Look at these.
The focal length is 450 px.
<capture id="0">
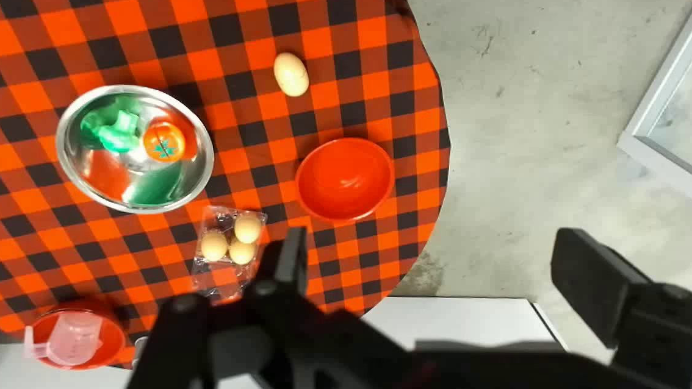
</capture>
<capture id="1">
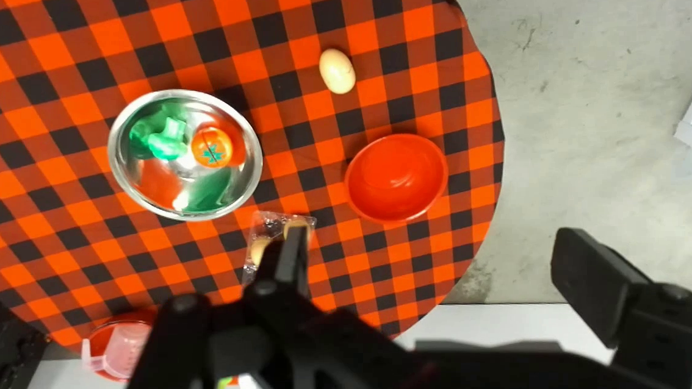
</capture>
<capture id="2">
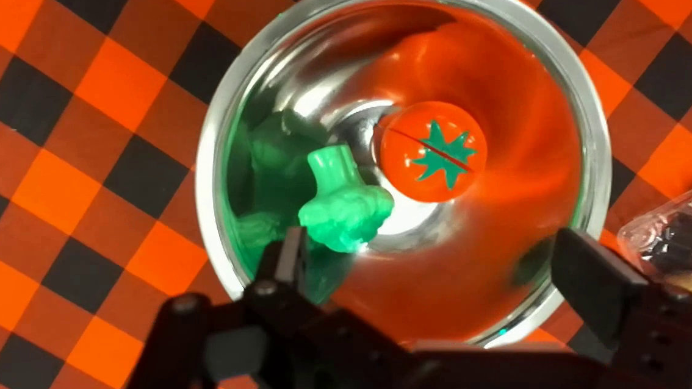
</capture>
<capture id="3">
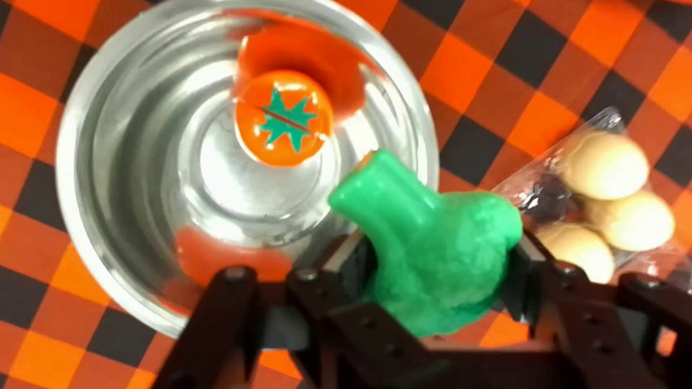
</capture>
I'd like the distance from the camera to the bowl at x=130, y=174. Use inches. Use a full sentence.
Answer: Seen from the camera, the bowl at x=130, y=174 lies at a depth of 9.9 in.
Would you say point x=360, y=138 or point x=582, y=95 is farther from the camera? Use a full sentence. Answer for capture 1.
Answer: Between point x=582, y=95 and point x=360, y=138, the one that lies farther from the camera is point x=582, y=95.
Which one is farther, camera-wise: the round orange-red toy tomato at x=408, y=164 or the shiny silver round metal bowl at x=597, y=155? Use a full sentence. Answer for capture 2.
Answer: Of the two, the round orange-red toy tomato at x=408, y=164 and the shiny silver round metal bowl at x=597, y=155, the farther is the round orange-red toy tomato.
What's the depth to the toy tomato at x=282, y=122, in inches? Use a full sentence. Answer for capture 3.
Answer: The estimated depth of the toy tomato at x=282, y=122 from the camera is 9.6 in.
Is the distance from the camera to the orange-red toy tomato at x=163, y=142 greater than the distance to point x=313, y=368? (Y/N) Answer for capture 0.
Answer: Y
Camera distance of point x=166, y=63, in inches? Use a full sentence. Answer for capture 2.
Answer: Point x=166, y=63 is at a depth of 10.7 in.
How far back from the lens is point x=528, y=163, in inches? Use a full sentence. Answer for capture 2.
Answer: Measured from the camera, point x=528, y=163 is 9.2 in away.
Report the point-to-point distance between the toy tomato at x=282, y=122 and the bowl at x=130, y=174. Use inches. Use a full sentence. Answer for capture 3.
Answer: The Euclidean distance from the toy tomato at x=282, y=122 to the bowl at x=130, y=174 measures 3.6 in.
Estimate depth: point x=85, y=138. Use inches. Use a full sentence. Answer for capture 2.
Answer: Point x=85, y=138 has a depth from the camera of 11.0 in.
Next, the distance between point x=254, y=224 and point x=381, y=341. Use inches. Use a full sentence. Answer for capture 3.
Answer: The straight-line distance between point x=254, y=224 and point x=381, y=341 is 8.7 in.
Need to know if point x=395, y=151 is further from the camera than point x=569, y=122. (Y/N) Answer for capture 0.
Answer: N
